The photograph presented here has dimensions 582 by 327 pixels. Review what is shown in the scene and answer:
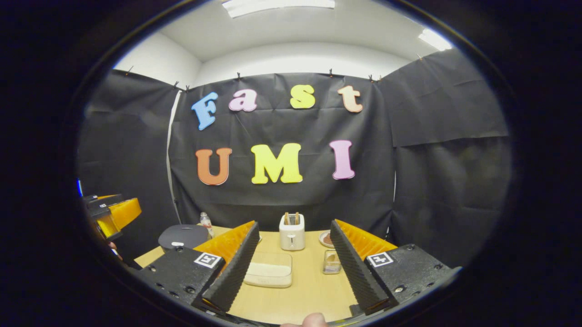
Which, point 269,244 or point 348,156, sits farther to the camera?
point 348,156

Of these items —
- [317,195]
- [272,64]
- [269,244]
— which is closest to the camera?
[269,244]

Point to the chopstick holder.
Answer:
[332, 262]

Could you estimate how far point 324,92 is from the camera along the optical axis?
1097 millimetres

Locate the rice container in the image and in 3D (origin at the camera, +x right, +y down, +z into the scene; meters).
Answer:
(269,274), at (-0.091, 0.497, 0.430)

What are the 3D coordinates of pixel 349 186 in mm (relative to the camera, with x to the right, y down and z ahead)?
(424, 166, 1012)

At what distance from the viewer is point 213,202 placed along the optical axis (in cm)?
99.1

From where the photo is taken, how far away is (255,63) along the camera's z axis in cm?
117.2

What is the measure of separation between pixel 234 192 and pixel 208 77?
1458 millimetres

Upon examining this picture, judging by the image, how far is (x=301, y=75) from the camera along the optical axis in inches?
43.63

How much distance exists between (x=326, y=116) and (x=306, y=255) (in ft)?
3.530

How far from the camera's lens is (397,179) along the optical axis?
95.0 cm

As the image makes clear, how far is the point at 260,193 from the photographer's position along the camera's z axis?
3.336 ft

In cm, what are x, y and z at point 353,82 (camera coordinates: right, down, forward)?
(59.6, -92.5, 110.2)

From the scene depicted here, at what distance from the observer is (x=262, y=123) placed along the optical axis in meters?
1.060

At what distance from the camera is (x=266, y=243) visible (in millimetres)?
735

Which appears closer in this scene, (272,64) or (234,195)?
(234,195)

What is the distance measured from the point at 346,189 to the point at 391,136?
66.8cm

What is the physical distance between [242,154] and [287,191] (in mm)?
455
